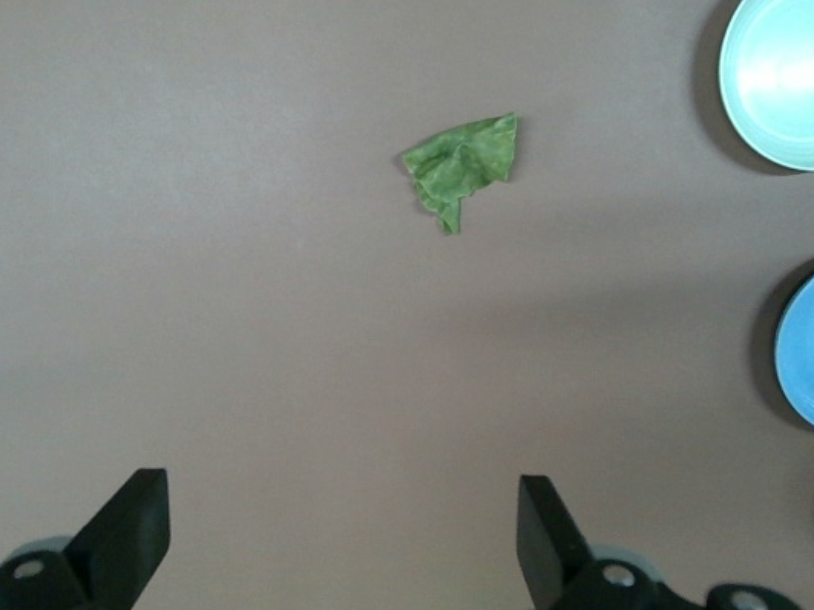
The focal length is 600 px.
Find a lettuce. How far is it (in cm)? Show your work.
Position in the image: (463, 166)
Endpoints: (418, 199), (515, 143)
Apparent span = sqrt((515 - 418)^2 + (199 - 143)^2) = 112 px
True span ≈ 10.5 cm
Distance = focal length * true span / apparent span = 600 * 10.5 / 112 = 56.2 cm
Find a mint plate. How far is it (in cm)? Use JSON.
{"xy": [802, 57], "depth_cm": 56.0}
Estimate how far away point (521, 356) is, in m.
0.621
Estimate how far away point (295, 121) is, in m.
0.583
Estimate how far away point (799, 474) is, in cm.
63.9
